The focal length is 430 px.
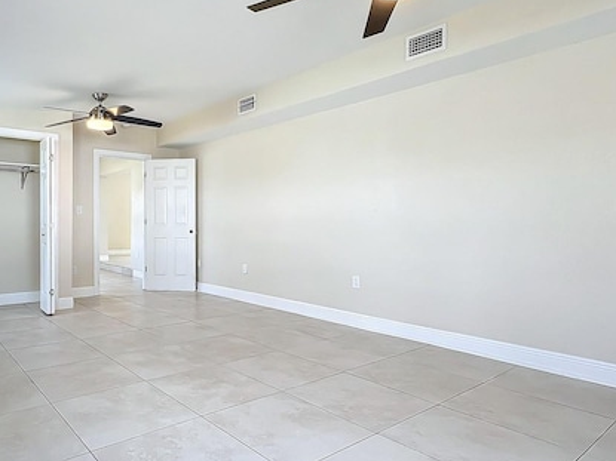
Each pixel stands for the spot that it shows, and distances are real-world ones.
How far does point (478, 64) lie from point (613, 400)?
2.52 m

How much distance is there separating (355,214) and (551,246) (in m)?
1.77

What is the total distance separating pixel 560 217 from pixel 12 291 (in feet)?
20.6

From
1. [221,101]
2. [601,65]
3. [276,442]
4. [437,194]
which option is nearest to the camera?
[276,442]

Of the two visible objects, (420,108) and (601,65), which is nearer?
(601,65)

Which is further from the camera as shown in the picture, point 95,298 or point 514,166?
point 95,298

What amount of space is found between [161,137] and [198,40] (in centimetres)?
357

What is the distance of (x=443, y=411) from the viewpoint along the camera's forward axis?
105 inches

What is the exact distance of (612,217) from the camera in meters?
3.22

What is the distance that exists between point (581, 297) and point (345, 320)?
212cm

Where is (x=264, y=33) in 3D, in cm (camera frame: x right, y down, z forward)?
(-36, -158, 339)

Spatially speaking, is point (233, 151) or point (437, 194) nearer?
point (437, 194)

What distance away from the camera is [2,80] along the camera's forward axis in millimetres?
3945

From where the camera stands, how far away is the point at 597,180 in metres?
3.27

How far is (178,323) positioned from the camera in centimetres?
456

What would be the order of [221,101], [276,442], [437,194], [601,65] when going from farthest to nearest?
[221,101] > [437,194] > [601,65] > [276,442]

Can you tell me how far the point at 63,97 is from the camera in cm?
459

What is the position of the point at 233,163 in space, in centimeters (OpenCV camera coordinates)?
(-110, -97, 612)

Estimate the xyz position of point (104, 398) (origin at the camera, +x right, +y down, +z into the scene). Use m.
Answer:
(-1.28, 1.05, 2.56)

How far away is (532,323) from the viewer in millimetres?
3571

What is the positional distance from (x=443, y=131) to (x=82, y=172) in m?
4.90

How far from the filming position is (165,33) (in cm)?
323

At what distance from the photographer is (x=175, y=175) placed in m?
6.62
